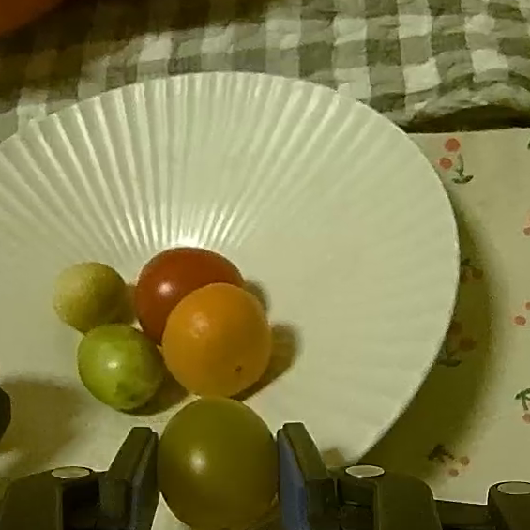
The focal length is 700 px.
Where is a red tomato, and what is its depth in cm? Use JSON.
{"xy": [175, 271], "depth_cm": 24.0}
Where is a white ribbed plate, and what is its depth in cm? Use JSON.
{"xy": [275, 174], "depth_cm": 27.8}
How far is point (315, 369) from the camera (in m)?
0.22
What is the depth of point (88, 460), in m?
0.21
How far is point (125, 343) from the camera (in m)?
0.23
